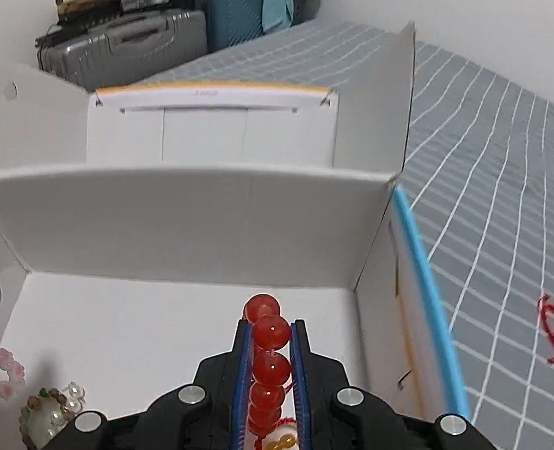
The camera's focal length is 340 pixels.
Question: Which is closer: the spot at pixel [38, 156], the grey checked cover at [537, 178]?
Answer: The spot at pixel [38, 156]

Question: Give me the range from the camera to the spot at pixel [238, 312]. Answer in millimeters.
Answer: Approximately 267 mm

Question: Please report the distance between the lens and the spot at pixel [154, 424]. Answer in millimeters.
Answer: Approximately 60 mm

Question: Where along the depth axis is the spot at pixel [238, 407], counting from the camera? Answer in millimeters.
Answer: Approximately 70 mm

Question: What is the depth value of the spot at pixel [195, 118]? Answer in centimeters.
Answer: Approximately 41.6 cm

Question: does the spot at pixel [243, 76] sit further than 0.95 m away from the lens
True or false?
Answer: False

